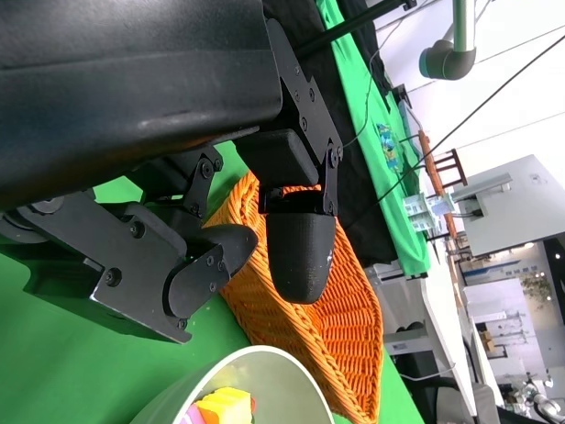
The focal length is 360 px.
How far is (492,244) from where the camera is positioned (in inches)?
47.21

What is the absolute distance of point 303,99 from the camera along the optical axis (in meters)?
0.123

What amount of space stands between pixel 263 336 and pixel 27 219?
0.318m

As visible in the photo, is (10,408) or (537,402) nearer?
(10,408)

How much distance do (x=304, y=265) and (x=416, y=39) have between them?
177.0 centimetres

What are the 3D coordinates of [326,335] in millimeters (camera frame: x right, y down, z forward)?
(60, 168, 489)

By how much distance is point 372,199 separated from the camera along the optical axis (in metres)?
0.936

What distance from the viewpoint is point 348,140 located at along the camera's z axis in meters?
0.869

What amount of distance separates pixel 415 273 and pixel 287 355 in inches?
32.84

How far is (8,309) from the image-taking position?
0.680ft

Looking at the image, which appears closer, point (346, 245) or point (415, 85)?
point (346, 245)

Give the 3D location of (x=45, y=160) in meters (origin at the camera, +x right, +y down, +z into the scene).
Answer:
(-0.037, -0.008, 0.056)

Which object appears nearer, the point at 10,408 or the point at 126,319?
the point at 126,319

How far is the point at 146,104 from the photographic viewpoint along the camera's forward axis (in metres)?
0.065

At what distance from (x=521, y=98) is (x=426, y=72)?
0.679 meters

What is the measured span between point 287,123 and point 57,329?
20.4 centimetres

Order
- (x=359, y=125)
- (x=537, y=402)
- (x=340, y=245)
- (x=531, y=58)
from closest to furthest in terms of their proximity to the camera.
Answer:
1. (x=340, y=245)
2. (x=359, y=125)
3. (x=531, y=58)
4. (x=537, y=402)

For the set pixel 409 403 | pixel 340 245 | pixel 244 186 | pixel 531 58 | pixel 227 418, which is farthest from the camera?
pixel 531 58

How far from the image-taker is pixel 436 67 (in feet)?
4.246

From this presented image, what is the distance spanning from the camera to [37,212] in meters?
0.067

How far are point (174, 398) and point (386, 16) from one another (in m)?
1.740

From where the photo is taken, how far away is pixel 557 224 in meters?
1.099

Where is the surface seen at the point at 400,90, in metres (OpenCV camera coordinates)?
(0.519, -0.535, 1.571)
